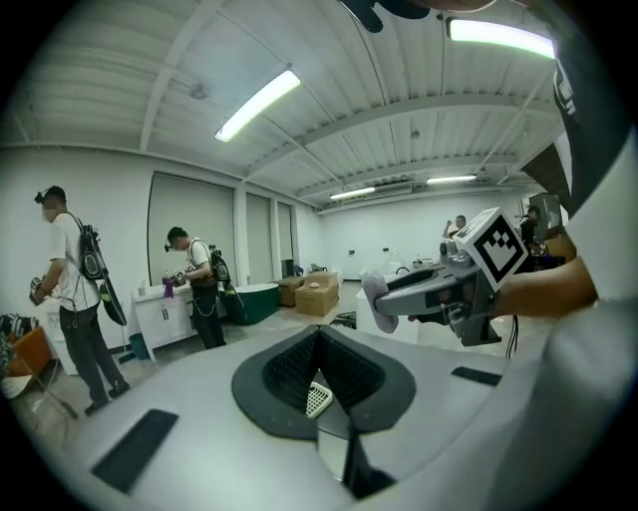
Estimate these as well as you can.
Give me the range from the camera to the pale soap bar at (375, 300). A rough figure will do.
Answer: 18 centimetres.
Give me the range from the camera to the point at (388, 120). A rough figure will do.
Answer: 141 centimetres.
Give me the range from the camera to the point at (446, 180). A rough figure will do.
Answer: 250 centimetres.
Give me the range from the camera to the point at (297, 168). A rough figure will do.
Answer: 291 centimetres.
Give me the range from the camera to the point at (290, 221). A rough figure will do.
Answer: 440 centimetres.
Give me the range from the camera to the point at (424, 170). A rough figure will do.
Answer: 255 centimetres.
